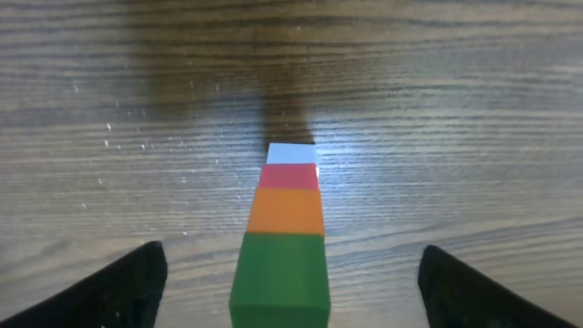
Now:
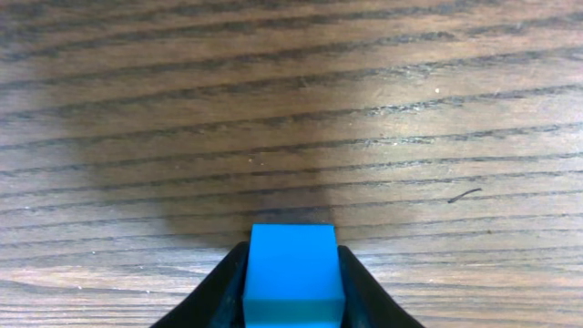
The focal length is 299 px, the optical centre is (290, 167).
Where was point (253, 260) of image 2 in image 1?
moved
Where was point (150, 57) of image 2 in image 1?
out of view
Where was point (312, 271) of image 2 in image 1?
moved
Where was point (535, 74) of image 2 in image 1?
out of view
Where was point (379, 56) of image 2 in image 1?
out of view
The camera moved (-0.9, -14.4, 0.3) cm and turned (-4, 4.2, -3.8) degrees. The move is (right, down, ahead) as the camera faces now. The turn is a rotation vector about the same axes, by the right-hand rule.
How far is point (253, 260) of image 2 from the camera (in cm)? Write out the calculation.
Match in image 1: it moved, so can't triangulate
Depth: about 8.0 cm
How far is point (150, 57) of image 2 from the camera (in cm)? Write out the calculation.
Match in image 1: out of view, so can't triangulate
Depth: about 6.8 cm
